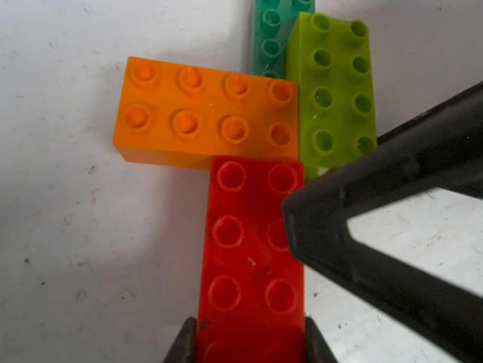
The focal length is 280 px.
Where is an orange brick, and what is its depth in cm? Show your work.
Location: (204, 109)
Endpoints: (118, 107), (298, 135)
Size in the image = sqrt((298 - 118)**2 + (135 - 107)**2) = 182 px
Physical size ~ 6.3 cm
Distance from the camera = focal length * physical size / size in the image = 280 * 6.3 / 182 = 9.7 cm
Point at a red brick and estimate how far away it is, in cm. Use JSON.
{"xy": [252, 257], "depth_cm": 8.6}
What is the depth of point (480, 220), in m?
0.153
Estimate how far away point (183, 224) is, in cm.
12.5
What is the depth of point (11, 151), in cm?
12.0
